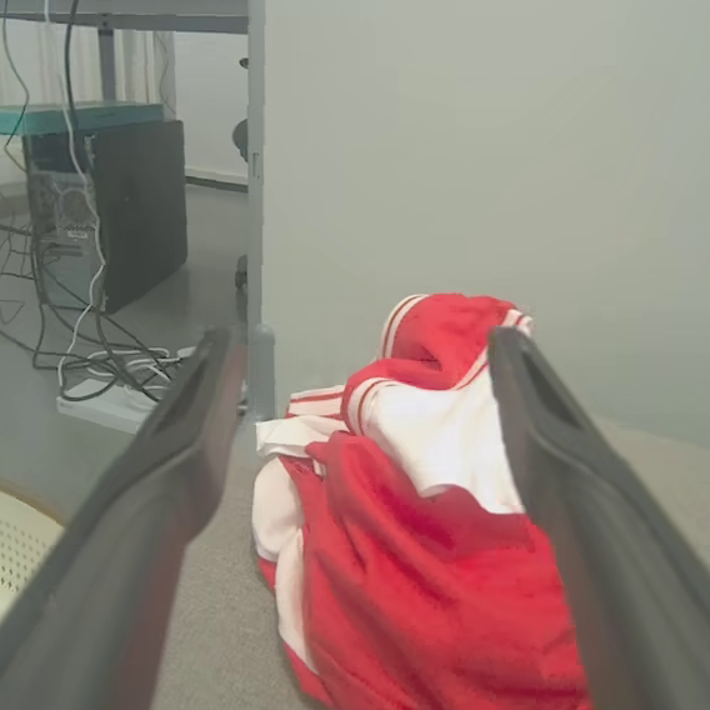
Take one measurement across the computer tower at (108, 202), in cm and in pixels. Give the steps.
Physical size ~ 44.1 cm
Edges: (103, 129), (117, 308)
Size in pixels = sqrt((117 - 103)**2 + (308 - 129)**2) = 180 px
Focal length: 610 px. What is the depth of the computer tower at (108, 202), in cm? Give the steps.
Depth = focal length * physical size / size in pixels = 610 * 44.1 / 180 = 149.4 cm
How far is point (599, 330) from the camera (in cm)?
72.2
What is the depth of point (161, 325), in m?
1.494
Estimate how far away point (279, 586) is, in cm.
28.0
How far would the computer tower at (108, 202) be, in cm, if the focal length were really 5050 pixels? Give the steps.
Depth = focal length * physical size / size in pixels = 5050 * 44.1 / 180 = 1237.2 cm
